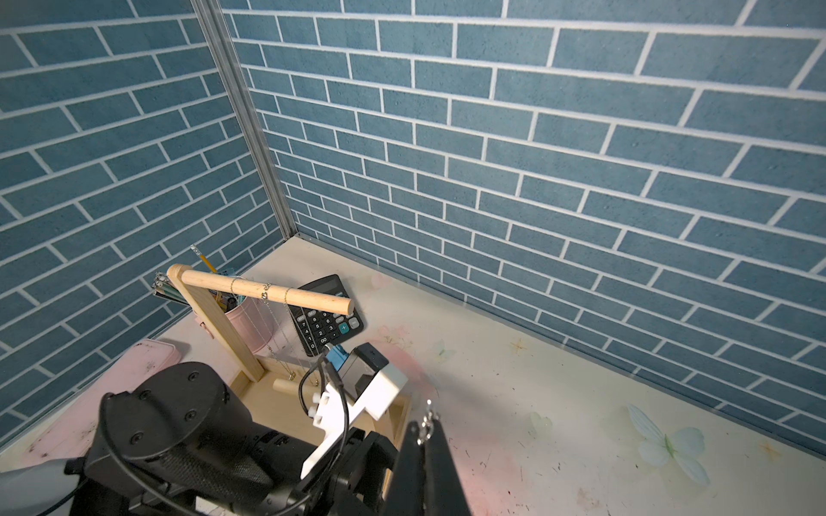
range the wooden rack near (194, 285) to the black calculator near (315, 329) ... 250mm.
